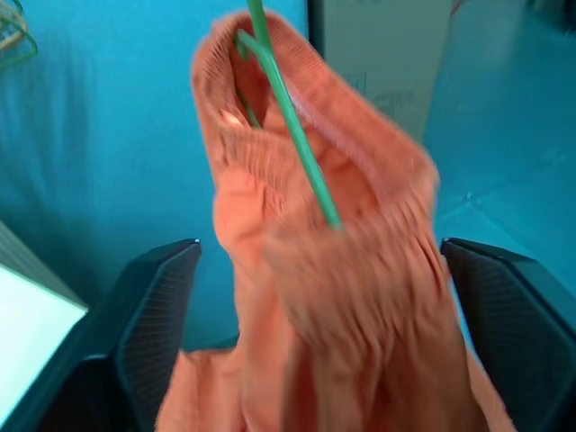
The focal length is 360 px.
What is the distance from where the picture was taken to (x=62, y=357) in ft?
0.199

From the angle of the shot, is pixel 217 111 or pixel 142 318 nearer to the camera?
pixel 142 318

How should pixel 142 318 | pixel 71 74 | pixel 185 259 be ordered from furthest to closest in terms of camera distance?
pixel 71 74 → pixel 185 259 → pixel 142 318

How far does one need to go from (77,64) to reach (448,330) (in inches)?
22.72

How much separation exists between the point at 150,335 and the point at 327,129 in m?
0.078

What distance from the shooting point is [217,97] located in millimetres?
127

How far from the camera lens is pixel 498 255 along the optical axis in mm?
80

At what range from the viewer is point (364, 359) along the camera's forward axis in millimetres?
80

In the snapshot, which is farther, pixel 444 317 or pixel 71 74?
pixel 71 74

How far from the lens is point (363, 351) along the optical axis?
0.262 feet

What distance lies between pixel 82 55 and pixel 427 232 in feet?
1.839

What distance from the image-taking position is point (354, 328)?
0.078 meters

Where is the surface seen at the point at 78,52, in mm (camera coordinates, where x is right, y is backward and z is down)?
(-282, -484, -225)

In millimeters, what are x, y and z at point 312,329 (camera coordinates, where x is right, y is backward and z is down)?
(6, -77, 25)

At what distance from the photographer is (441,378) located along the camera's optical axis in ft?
0.270

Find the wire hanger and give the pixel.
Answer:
(289,118)

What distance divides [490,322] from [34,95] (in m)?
0.601

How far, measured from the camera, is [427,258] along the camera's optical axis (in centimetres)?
8.3
